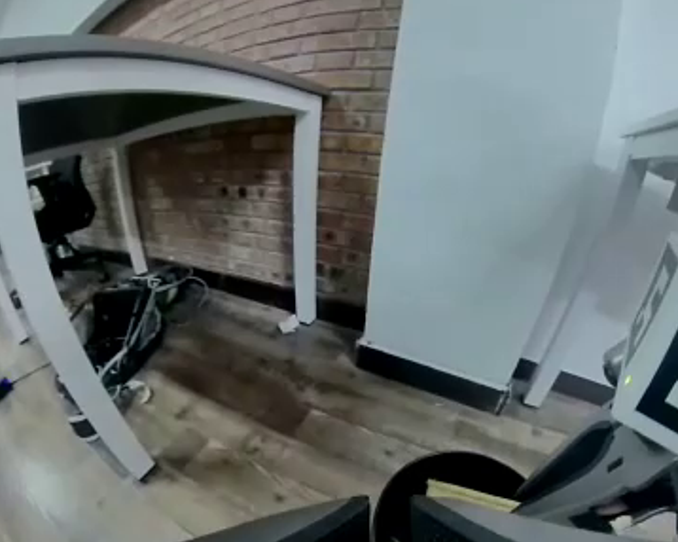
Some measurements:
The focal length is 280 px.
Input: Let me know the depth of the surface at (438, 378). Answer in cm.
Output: Estimated at 69.1 centimeters.
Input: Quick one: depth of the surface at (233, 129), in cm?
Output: 102.6 centimeters.
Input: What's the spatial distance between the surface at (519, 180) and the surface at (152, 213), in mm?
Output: About 1556 millimeters.
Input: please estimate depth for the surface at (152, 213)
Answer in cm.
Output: It's roughly 139.7 centimeters from the lens.
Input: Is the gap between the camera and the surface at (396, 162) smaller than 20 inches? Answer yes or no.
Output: No.
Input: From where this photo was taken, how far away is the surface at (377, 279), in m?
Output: 0.718 meters from the camera.
